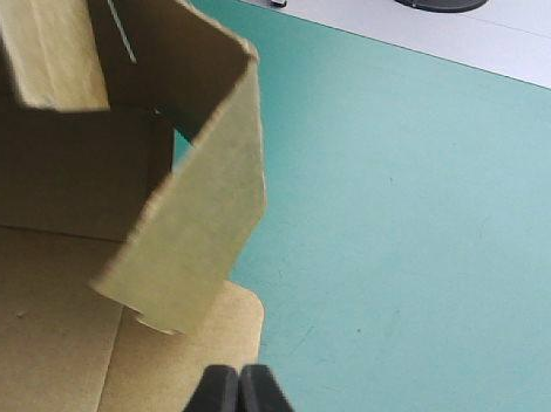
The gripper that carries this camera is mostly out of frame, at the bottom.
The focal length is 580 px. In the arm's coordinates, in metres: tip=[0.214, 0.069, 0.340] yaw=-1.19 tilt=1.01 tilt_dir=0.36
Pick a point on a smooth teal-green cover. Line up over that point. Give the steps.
Smooth teal-green cover: at (421, 293)
Spot straight below the gripper: below the image
Gap right in the image ~ 0.162 m
Gap up in the image ~ 0.209 m
Image right, in the arm's axes = (cos(yaw), sin(yaw)) = (cos(-1.19), sin(-1.19)) = (0.372, -0.928)
Image up, in the arm's axes = (-sin(yaw), cos(yaw)) = (0.928, 0.372)
Move = gap right * image right + gap up * image up = 0.162 * (0.372, -0.928) + 0.209 * (0.928, 0.372) = (0.254, -0.073) m
Target = tip + move = (0.214, 0.069) + (0.254, -0.073) = (0.468, -0.004) m
Length of the move = sqrt(0.254**2 + (-0.073)**2) = 0.264 m
Lined up before the move (within 0.02 m)? 0.264 >= 0.02, so no
